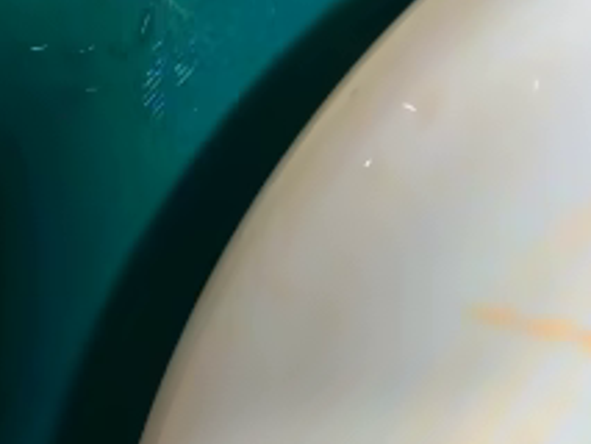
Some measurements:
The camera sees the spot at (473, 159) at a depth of 105 mm.
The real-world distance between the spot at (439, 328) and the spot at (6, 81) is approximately 55 mm.
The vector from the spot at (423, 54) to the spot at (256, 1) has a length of 18 mm.
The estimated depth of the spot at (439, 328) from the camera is 106 mm.
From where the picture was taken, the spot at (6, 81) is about 91 mm away.
